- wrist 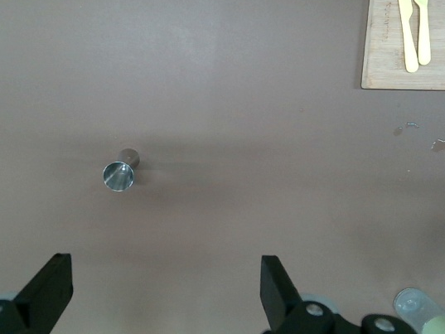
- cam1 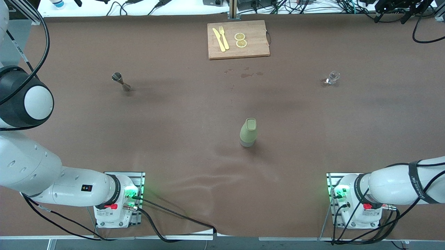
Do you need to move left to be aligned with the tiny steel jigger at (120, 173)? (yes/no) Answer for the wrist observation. yes
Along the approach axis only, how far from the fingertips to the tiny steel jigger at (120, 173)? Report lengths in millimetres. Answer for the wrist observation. Approximately 341 millimeters.
